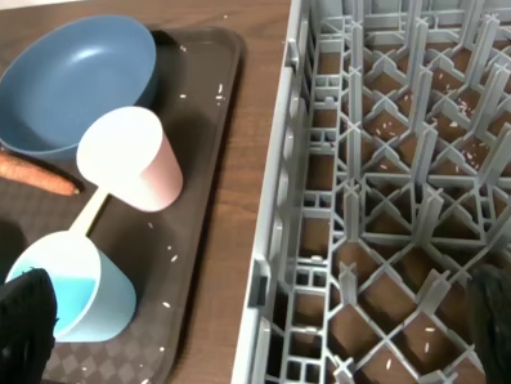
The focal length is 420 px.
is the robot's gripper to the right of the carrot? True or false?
true
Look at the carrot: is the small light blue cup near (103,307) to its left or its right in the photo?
right
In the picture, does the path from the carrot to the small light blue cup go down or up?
down
